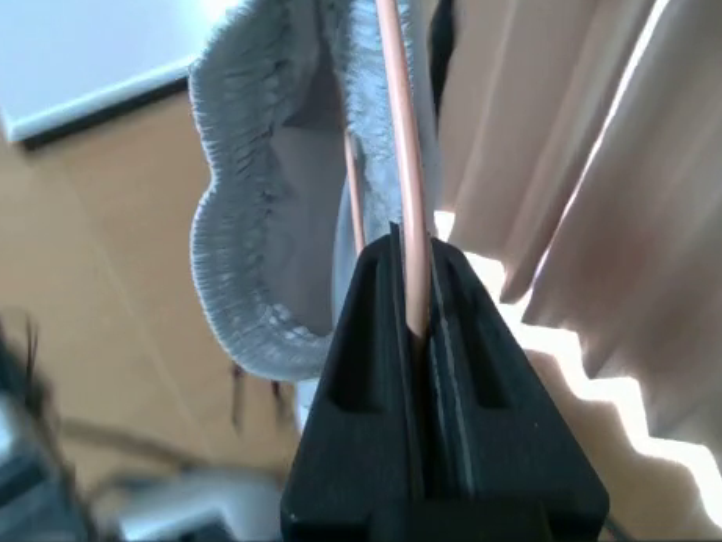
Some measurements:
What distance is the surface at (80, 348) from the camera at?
~1.3 meters
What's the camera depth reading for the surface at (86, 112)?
~1.7 meters
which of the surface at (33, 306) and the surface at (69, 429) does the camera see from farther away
the surface at (33, 306)
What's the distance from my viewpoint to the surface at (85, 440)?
~1.1 meters
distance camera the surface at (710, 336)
~0.9 meters
